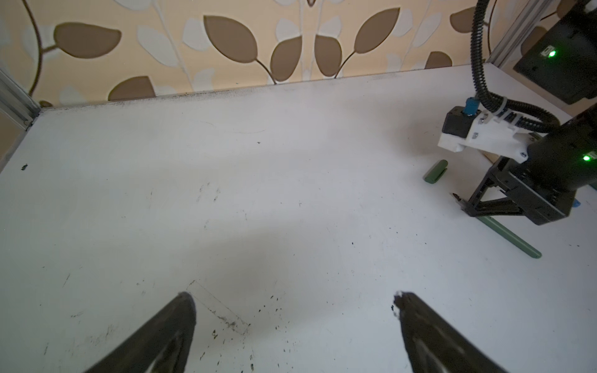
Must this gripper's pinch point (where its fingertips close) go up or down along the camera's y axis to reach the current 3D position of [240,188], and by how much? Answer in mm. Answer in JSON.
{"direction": "up", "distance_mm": 48}

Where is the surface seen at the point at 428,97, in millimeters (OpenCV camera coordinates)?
(308, -197, 493)

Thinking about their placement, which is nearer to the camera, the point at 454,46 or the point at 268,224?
the point at 268,224

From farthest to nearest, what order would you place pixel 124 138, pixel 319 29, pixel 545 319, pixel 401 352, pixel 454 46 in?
pixel 454 46 > pixel 319 29 > pixel 124 138 > pixel 545 319 > pixel 401 352

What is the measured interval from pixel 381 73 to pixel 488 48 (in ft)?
1.120

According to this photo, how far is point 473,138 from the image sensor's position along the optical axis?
0.253 m

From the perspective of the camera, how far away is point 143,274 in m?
0.250

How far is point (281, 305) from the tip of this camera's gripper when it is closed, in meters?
0.165

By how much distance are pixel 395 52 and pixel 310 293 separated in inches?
23.14

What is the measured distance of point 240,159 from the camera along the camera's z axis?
359 mm

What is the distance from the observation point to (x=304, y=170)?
35.1 cm

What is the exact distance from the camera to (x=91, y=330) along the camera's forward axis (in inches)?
8.58

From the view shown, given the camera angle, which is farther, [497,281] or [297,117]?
[297,117]

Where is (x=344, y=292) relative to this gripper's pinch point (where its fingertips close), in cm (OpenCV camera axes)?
(5.5, 6.8, 15.5)

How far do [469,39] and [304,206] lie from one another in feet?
2.190

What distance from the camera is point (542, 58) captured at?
18.6 cm

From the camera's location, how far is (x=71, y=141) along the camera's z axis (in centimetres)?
36.5

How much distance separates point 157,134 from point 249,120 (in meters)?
0.170

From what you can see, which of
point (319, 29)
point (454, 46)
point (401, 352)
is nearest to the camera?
point (401, 352)

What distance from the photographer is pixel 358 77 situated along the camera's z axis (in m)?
0.534

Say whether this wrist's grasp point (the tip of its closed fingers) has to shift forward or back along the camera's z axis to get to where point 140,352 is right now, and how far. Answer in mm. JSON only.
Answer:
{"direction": "back", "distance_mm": 31}

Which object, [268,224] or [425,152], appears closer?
[268,224]

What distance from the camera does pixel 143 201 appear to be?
305 mm

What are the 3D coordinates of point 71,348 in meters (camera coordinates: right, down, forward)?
(-0.229, 0.153, 0.209)

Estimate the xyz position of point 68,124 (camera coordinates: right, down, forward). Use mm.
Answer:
(-429, -107, 387)

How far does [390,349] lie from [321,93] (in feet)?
1.477

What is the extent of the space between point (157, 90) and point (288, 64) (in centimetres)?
30.5
